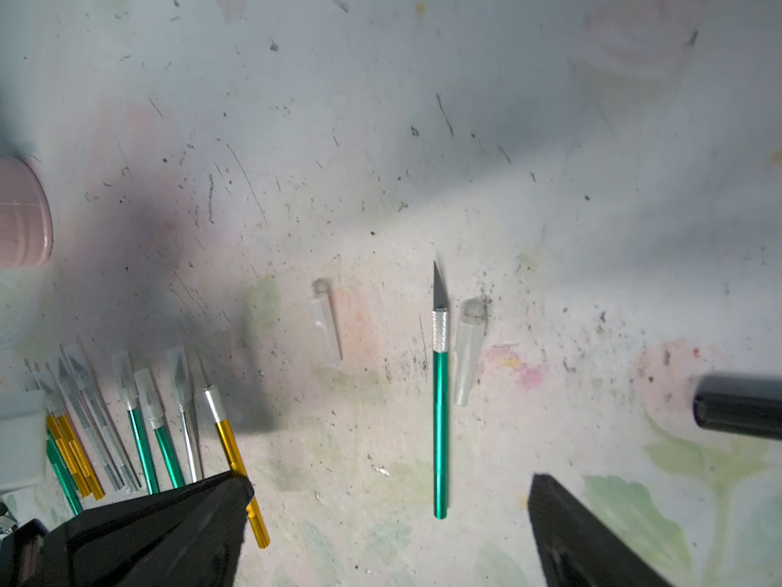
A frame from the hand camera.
fingertips to the green carving knife located at column 439, row 406 under 4 cm? True or false?
=> false
